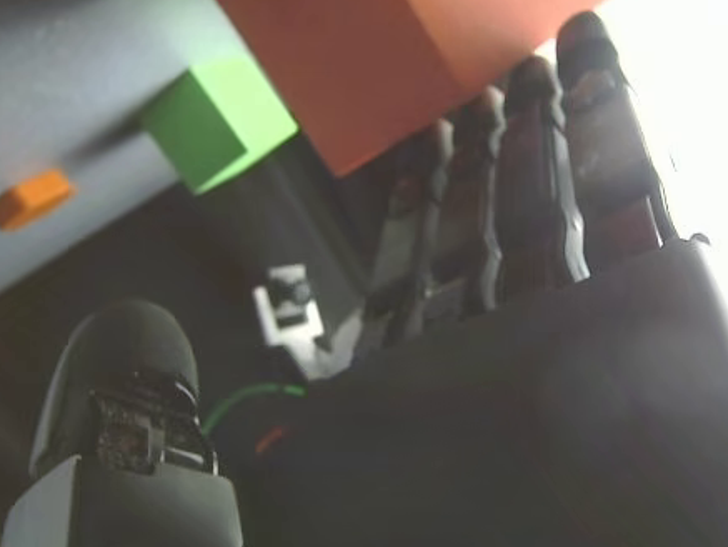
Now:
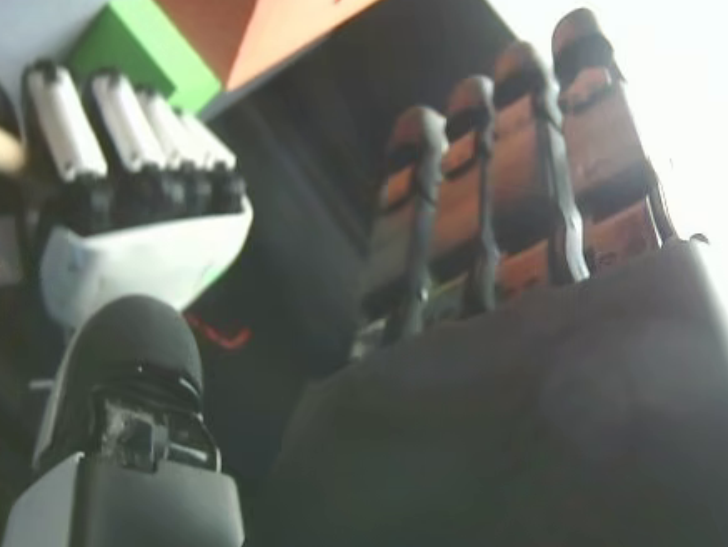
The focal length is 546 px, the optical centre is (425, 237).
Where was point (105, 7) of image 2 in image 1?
[186, 72]
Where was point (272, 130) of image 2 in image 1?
[277, 165]
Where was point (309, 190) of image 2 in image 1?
[310, 225]
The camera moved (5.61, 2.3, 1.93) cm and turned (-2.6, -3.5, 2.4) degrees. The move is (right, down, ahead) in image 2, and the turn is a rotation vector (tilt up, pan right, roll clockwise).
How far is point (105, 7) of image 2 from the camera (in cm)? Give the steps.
In image 1: (186, 72)
Lens distortion: small
Without the rotation = (186, 72) rotated by (2.6, 3.5, -2.4) degrees = (215, 58)
Disparity in x = 215 − 105 = 110 px
Pixels from centre = 215 − 425 = -210 px
Depth = (focal length × move right − pixels from centre × move ahead) / disparity = (546 × 5.61 − (-210) × 1.93) / 110 = (3063.06 − (-405.3)) / 110 = 3468.36 / 110 = 31.5 cm
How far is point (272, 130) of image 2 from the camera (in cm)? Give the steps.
In image 1: (277, 165)
Lens distortion: small
Without the rotation = (277, 165) rotated by (2.6, 3.5, -2.4) degrees = (308, 146)
Disparity in x = 308 − 272 = 36 px
Pixels from centre = 308 − 425 = -117 px
Depth = (focal length × move right − pixels from centre × move ahead) / disparity = (546 × 5.61 − (-117) × 1.93) / 36 = (3063.06 − (-225.81)) / 36 = 3288.87 / 36 = 91.4 cm
